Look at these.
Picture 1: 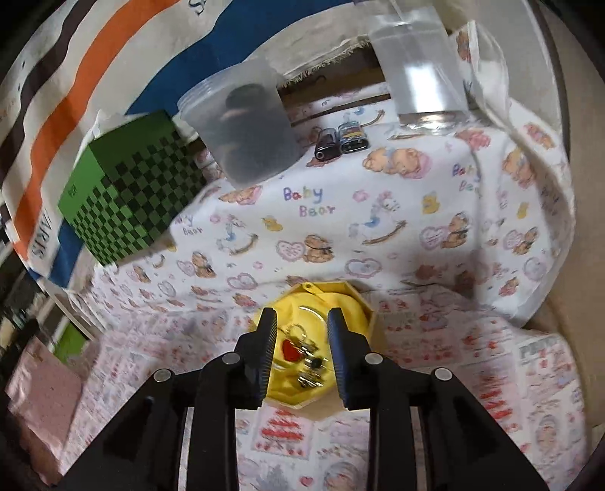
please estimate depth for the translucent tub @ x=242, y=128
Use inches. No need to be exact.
7
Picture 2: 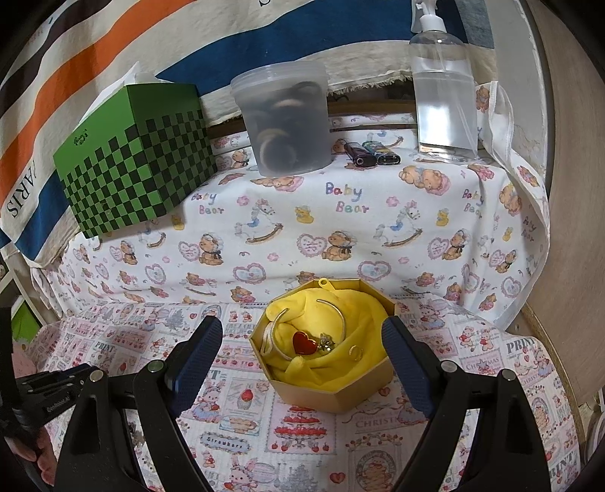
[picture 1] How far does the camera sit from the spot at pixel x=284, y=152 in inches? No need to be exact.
8
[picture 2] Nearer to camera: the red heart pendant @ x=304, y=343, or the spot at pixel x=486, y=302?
red heart pendant @ x=304, y=343
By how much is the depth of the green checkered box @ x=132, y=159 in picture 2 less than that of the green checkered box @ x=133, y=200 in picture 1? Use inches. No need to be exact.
1
